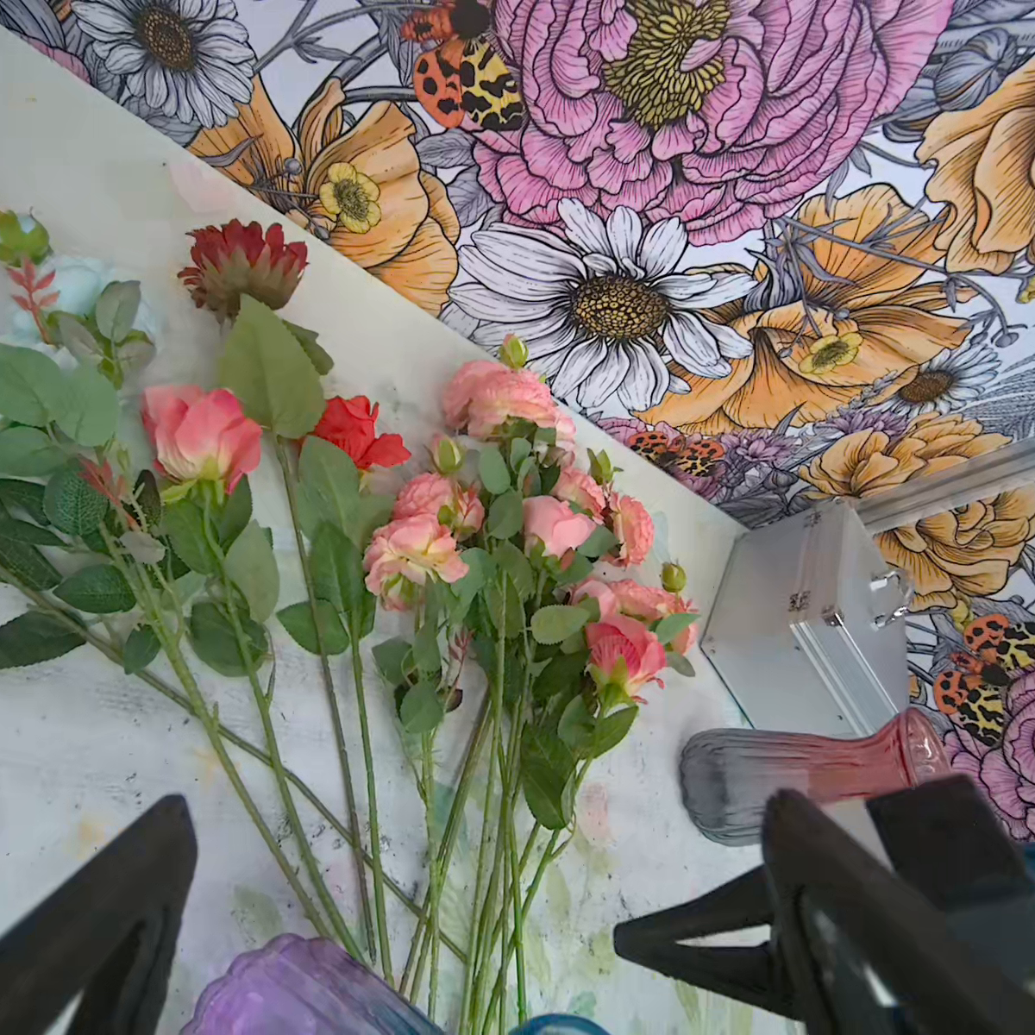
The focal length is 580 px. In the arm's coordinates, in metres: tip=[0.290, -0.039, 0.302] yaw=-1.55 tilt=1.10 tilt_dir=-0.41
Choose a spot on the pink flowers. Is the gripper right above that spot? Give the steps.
Pink flowers: at (487, 530)
Where the gripper would land: (123, 824)
Gap right in the image ~ 0.203 m
Gap up in the image ~ 0.199 m
Image right, in the arm's axes = (cos(yaw), sin(yaw)) = (cos(-1.55), sin(-1.55)) = (0.021, -1.000)
Image up, in the arm's axes = (-sin(yaw), cos(yaw)) = (1.000, 0.021)
Move = gap right * image right + gap up * image up = 0.203 * (0.021, -1.000) + 0.199 * (1.000, 0.021) = (0.203, -0.199) m
Goal = tip + move = (0.290, -0.039) + (0.203, -0.199) = (0.493, -0.238) m
Distance to move = sqrt(0.203**2 + (-0.199)**2) = 0.284 m
Lined up (within 0.02 m)? 0.284 >= 0.02, so no
